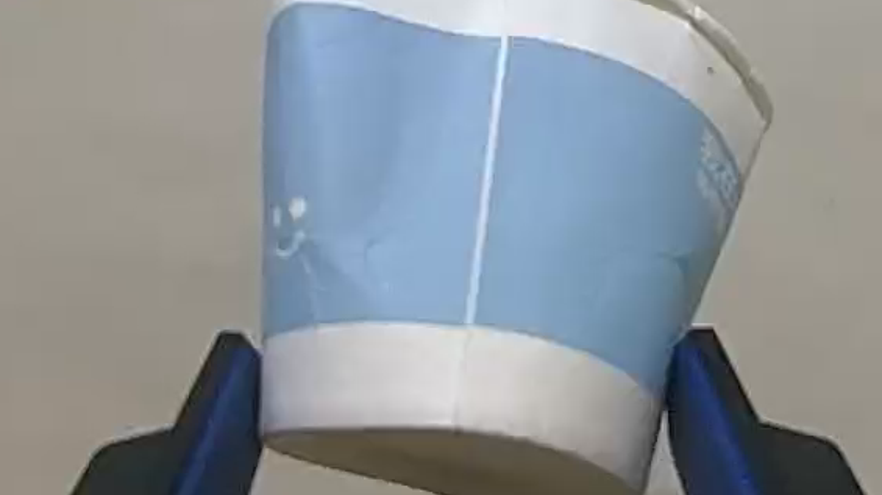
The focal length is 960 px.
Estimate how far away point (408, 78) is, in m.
0.112
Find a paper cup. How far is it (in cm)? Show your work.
Location: (511, 146)
Edges: (265, 156), (707, 273)
Apparent size = sqrt((707 - 265)^2 + (273 - 156)^2) = 457 px
Real size ≈ 5.6 cm
Depth = focal length * real size / apparent size = 960 * 5.6 / 457 = 11.8 cm
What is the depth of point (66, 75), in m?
0.453
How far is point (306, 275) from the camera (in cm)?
10.3
